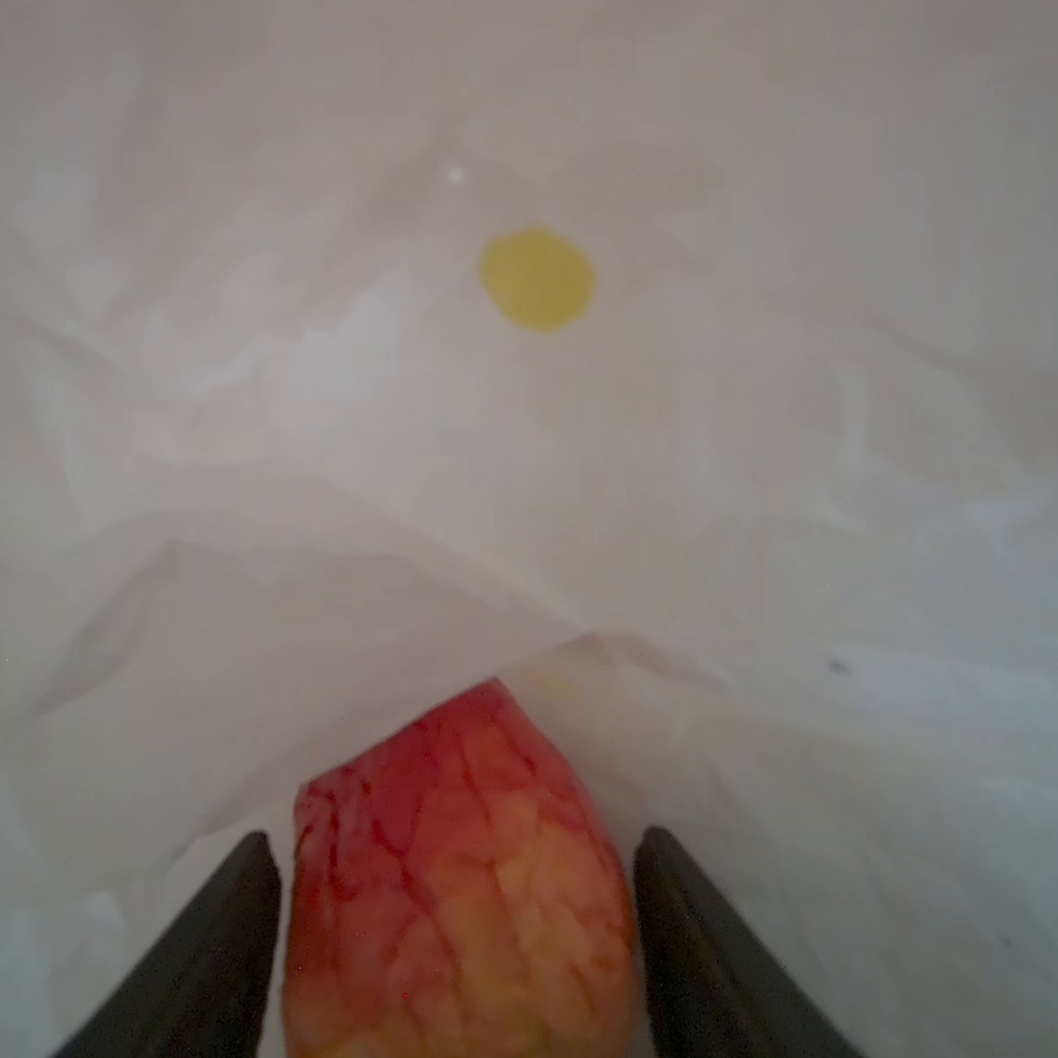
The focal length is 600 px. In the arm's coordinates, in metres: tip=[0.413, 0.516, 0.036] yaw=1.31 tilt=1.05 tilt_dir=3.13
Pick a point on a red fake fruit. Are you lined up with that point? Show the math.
Red fake fruit: at (464, 912)
Where the gripper would land if lowered straight down: (449, 865)
Error right in the picture ~ 0.007 m
Error up in the picture ~ -0.005 m
Picture right, in the arm's axes = (cos(yaw), sin(yaw)) = (cos(1.31), sin(1.31)) = (0.258, 0.966)
Picture up, in the arm's axes = (-sin(yaw), cos(yaw)) = (-0.966, 0.258)
Move = error right * picture right + error up * picture up = 0.007 * (0.258, 0.966) + (-0.005) * (-0.966, 0.258) = (0.007, 0.005) m
Goal = tip + move = (0.413, 0.516) + (0.007, 0.005) = (0.420, 0.521) m
Length of the move = sqrt(0.007**2 + 0.005**2) = 0.009 m
Lined up (within 0.02 m)? 0.009 < 0.02, so yes
